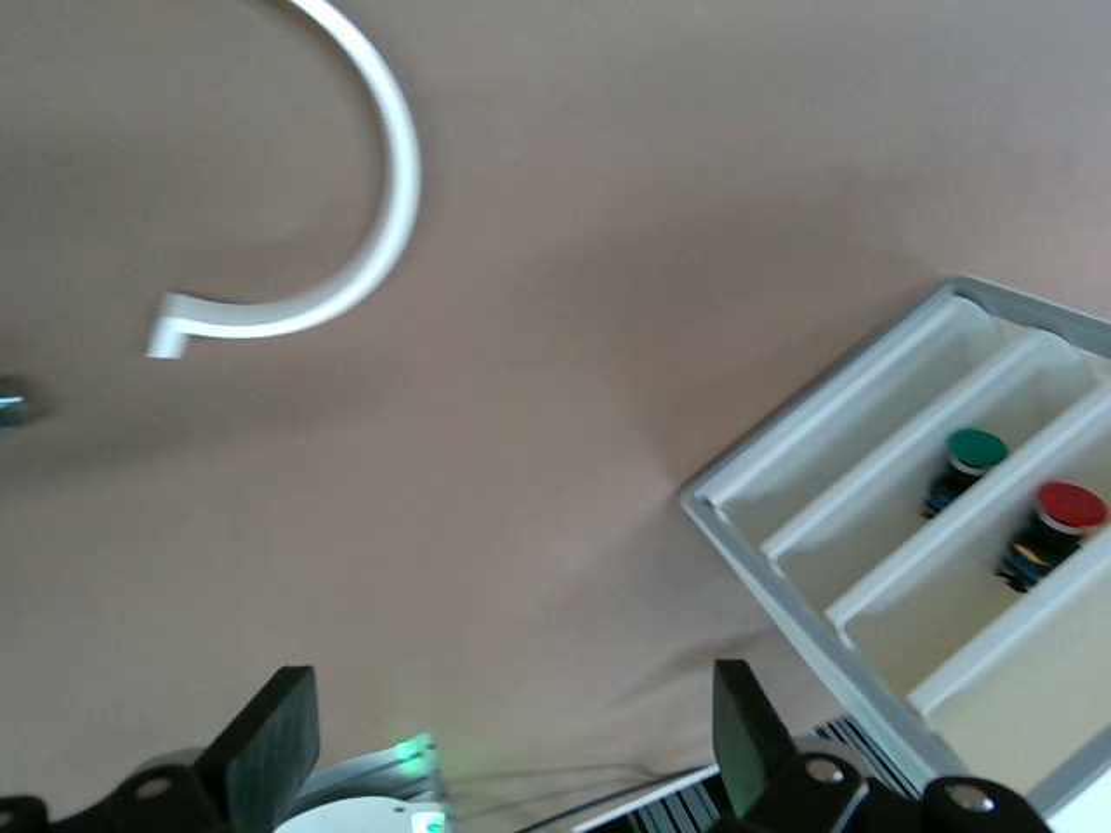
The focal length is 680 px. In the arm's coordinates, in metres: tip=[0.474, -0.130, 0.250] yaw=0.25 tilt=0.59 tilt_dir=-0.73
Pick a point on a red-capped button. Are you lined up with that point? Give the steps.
Red-capped button: pixel (1070, 504)
Spot straight below the gripper: (373, 306)
Gap right in the image ≈ 0.383 m
Gap up in the image ≈ -0.132 m
Image right, in the arm's axes = (cos(yaw), sin(yaw)) = (cos(0.25), sin(0.25)) = (0.969, 0.247)
Image up, in the arm's axes = (-sin(yaw), cos(yaw)) = (-0.247, 0.969)
Move = gap right × image right + gap up × image up = 0.383 × (0.969, 0.247) + (-0.132) × (-0.247, 0.969) = (0.404, -0.033) m
New position = tip + move = (0.474, -0.130) + (0.404, -0.033) = (0.878, -0.163) m
Distance to move = √(0.404² + (-0.033)²) = 0.405 m
Lined up (within 0.02 m)? 0.405 ≥ 0.02, so no
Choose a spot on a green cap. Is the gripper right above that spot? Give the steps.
Green cap: pixel (978, 450)
Spot straight below the gripper: (373, 306)
Gap right in the image ≈ 0.376 m
Gap up in the image ≈ -0.129 m
Image right, in the arm's axes = (cos(yaw), sin(yaw)) = (cos(0.25), sin(0.25)) = (0.969, 0.247)
Image up, in the arm's axes = (-sin(yaw), cos(yaw)) = (-0.247, 0.969)
Move = gap right × image right + gap up × image up = 0.376 × (0.969, 0.247) + (-0.129) × (-0.247, 0.969) = (0.396, -0.032) m
New position = tip + move = (0.474, -0.130) + (0.396, -0.032) = (0.870, -0.162) m
Distance to move = √(0.396² + (-0.032)²) = 0.397 m
Lined up (within 0.02 m)? 0.397 ≥ 0.02, so no
